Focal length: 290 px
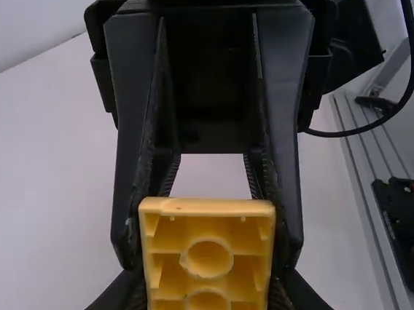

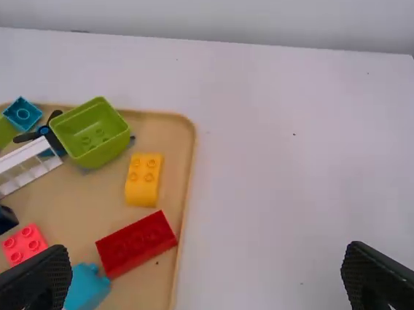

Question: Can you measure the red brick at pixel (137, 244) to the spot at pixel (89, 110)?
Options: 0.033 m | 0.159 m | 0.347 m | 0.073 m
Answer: 0.159 m

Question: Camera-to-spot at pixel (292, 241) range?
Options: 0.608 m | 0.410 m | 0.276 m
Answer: 0.276 m

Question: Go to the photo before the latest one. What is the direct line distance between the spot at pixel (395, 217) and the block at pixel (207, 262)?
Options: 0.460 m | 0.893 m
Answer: 0.460 m

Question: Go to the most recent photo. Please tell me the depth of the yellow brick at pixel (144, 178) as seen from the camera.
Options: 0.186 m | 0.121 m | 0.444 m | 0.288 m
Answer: 0.288 m

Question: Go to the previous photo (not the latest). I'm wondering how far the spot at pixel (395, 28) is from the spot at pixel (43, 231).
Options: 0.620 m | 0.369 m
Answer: 0.369 m

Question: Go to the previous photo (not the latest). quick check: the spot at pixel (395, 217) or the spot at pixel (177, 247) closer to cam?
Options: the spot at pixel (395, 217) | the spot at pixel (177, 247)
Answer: the spot at pixel (177, 247)

